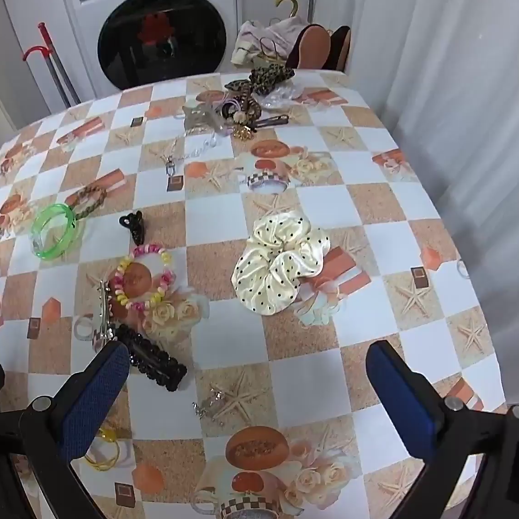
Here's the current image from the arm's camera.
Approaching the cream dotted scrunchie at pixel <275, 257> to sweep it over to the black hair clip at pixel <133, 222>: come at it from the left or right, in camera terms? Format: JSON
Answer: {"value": "right"}
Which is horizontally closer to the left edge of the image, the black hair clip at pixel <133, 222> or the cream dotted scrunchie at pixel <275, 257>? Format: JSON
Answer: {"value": "the black hair clip"}
